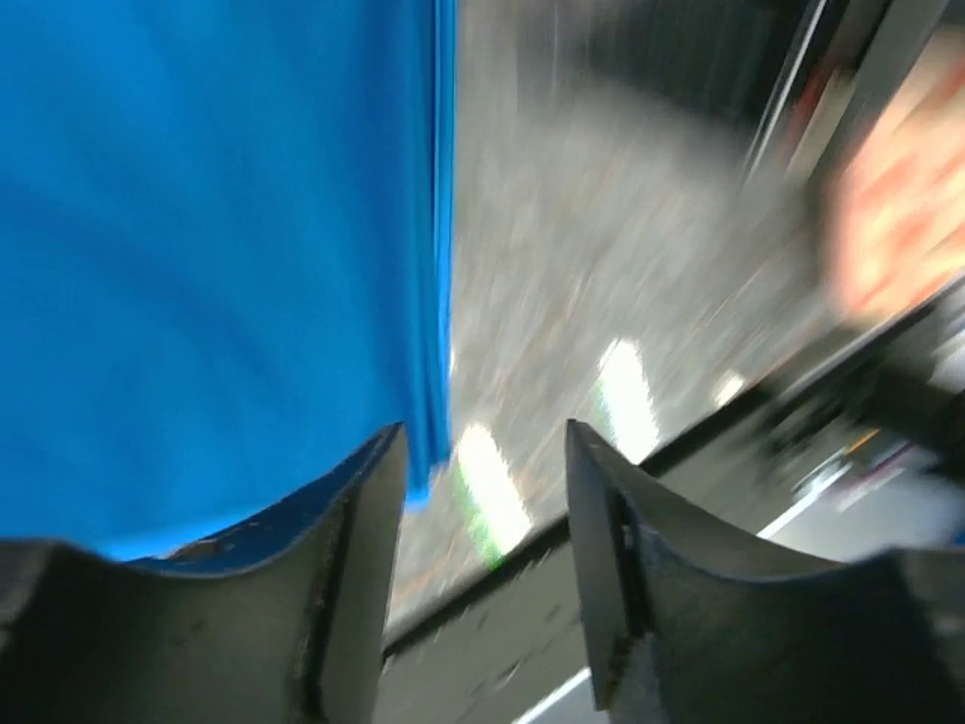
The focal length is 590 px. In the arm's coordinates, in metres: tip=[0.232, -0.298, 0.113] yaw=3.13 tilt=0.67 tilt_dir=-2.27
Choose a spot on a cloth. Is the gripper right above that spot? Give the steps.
Cloth: pixel (226, 169)
Going straight down, the gripper lands at: (370, 327)
Error right in the picture ≈ -0.044 m
Error up in the picture ≈ 0.060 m
Picture right, in the arm's axes = (cos(yaw), sin(yaw)) = (cos(3.13), sin(3.13)) = (-1.000, 0.012)
Picture up, in the arm's axes = (-sin(yaw), cos(yaw)) = (-0.012, -1.000)
Move = error right × picture right + error up × picture up = -0.044 × (-1.000, 0.012) + 0.060 × (-0.012, -1.000) = (0.043, -0.061) m
New position = tip + move = (0.232, -0.298) + (0.043, -0.061) = (0.275, -0.359) m
Length of the move = √(0.043² + (-0.061)²) = 0.075 m
Lined up (within 0.02 m)? 0.075 ≥ 0.02, so no
